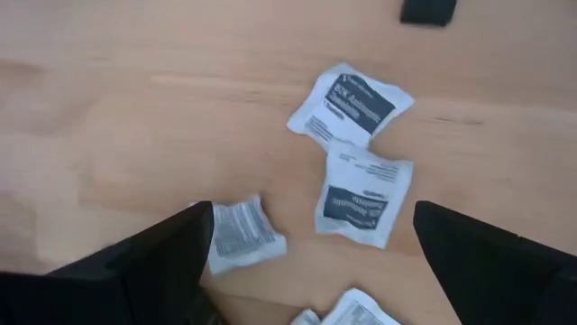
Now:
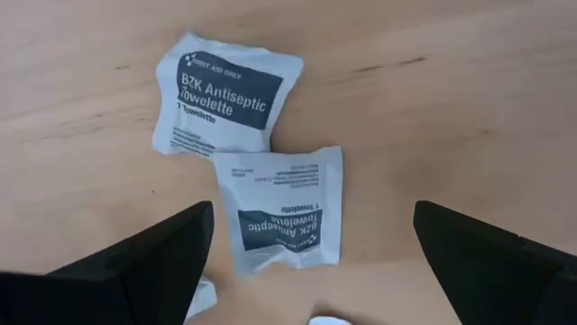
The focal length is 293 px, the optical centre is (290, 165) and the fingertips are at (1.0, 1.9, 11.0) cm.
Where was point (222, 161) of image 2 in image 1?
[336, 146]
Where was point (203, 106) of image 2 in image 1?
[340, 107]
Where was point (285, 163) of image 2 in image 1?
[377, 161]
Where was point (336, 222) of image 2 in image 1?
[392, 215]
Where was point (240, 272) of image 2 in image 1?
[313, 232]
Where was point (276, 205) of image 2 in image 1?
[360, 187]
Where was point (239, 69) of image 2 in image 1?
[373, 92]
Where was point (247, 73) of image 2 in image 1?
[376, 96]
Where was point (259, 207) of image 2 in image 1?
[347, 186]
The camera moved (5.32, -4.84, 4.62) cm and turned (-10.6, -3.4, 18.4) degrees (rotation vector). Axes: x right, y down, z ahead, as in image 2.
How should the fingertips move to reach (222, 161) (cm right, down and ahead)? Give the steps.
Match in image 1: (336, 146)
Lens distortion: small
Corrected for the turn = (336, 146) rotated by (10.6, 3.4, -18.4) degrees = (338, 73)
Disparity in x = 338 − 222 = 116 px
Pixels from centre = 338 − 290 = 48 px
Depth = (focal length × move right − pixels from centre × move ahead) / disparity = (293 × 5.32 − 48 × 4.62) / 116 = (1558.76 − 221.76) / 116 = 1337 / 116 = 11.5 cm
Right of the camera = (x − centre x) × depth / focal length = (222 − 290) × 11.5 / 293 = -2.7 cm
Down from the camera = (y − centre y) × depth / focal length = (161 − 165) × 11.5 / 293 = -0.2 cm
Offset = (right, down, depth) − fingertips = (-2.7, -0.2, 11.5) − (1.0, 1.9, 11.0) = (-3.7, -2.1, 0.5) cm
If I closed now, would that point be between the fingertips? maybe
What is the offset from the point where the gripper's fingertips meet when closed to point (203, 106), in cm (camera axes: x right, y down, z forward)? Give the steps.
Match in image 1: (340, 107)
Lens distortion: small
Corrected for the turn = (340, 107) rotated by (10.6, 3.4, -18.4) degrees = (330, 31)
Disparity in x = 330 − 203 = 127 px
Pixels from centre = 330 − 290 = 40 px
Depth = (focal length × move right − pixels from centre × move ahead) / disparity = (293 × 5.32 − 40 × 4.62) / 127 = (1558.76 − 184.8) / 127 = 1373.96 / 127 = 10.8 cm
Right of the camera = (x − centre x) × depth / focal length = (203 − 290) × 10.8 / 293 = -3.2 cm
Down from the camera = (y − centre y) × depth / focal length = (106 − 165) × 10.8 / 293 = -2.2 cm
Offset = (right, down, depth) − fingertips = (-3.2, -2.2, 10.8) − (1.0, 1.9, 11.0) = (-4.2, -4.1, -0.2) cm
If I closed now, would that point be between the fingertips? no
